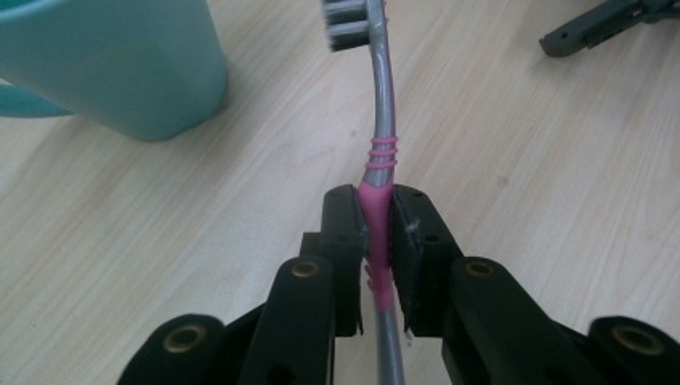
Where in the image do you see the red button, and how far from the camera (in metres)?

No red button in this image

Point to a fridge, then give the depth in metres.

Not in this picture

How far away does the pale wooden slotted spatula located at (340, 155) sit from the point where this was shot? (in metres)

No pale wooden slotted spatula in view

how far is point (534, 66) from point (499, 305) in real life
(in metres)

0.194

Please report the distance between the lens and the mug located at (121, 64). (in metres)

0.118

